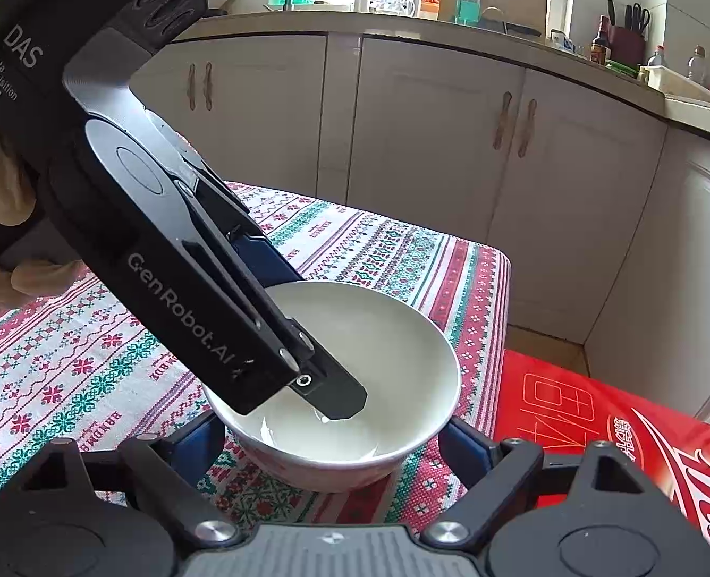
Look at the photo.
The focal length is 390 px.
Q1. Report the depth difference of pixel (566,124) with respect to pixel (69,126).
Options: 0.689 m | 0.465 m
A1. 0.689 m

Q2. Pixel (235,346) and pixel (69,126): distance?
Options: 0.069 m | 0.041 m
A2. 0.069 m

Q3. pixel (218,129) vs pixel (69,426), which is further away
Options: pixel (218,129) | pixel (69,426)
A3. pixel (218,129)

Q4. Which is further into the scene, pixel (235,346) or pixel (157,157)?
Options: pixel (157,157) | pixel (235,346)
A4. pixel (157,157)

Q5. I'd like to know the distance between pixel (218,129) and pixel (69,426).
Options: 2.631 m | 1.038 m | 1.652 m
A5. 1.038 m

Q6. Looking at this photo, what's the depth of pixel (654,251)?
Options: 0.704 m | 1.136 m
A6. 0.704 m

